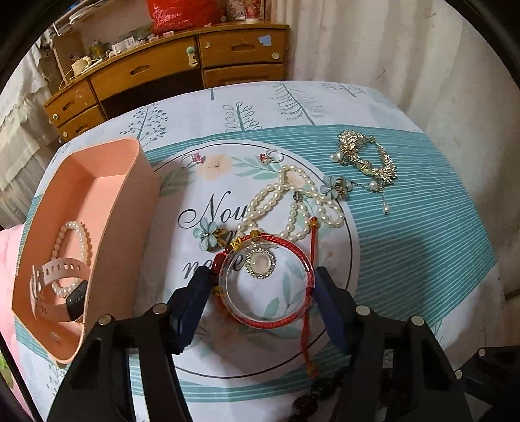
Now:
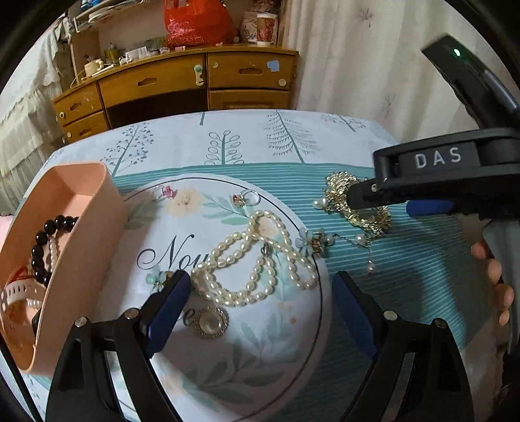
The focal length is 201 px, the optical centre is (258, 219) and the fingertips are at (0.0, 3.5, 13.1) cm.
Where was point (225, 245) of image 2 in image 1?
[261, 196]
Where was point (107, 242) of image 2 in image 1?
[145, 210]
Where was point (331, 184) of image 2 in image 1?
[343, 140]
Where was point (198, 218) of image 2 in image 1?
[231, 177]
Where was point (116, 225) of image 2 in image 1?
[151, 194]
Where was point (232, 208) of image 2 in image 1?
[260, 166]
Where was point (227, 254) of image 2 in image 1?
[263, 203]
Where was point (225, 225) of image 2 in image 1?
[256, 180]
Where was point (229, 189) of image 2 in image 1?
[254, 150]
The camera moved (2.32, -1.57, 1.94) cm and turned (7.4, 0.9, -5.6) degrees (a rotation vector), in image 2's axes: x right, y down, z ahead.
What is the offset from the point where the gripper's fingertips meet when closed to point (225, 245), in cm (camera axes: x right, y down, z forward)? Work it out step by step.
Match in image 1: (261, 196)
Lens distortion: small
With the camera's turn undone = (261, 196) rotated by (-7.4, -0.9, 5.6) degrees = (259, 222)
Parallax in x = 259 - 225 = 34 px
Pixels from centre = 259 - 258 = 1 px
Depth = (focal length * move right - pixels from centre * move ahead) / parallax = (201 * 2.32 - 1 * 1.94) / 34 = (466.32 - 1.94) / 34 = 464.38 / 34 = 13.7 cm
Right of the camera = (x - centre x) * depth / focal length = (225 - 258) * 13.7 / 201 = -2.2 cm
Down from the camera = (y - centre y) * depth / focal length = (245 - 219) * 13.7 / 201 = 1.8 cm
From the fingertips = (right, down, depth) - fingertips = (-2.2, 1.8, 13.7) - (0.0, 3.5, 13.1) = (-2.2, -1.7, 0.6) cm
Would closing now pinch that exact spot? maybe
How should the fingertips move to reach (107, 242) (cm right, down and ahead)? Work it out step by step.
Match in image 1: (145, 210)
Lens distortion: too large to triangulate
Depth: about 11.8 cm
Right of the camera: about -11.3 cm
Down from the camera: about 1.7 cm
From the fingertips = (right, down, depth) - fingertips = (-11.3, 1.7, 11.8) - (0.0, 3.5, 13.1) = (-11.3, -1.8, -1.3) cm
Would closing now pinch that exact spot? no
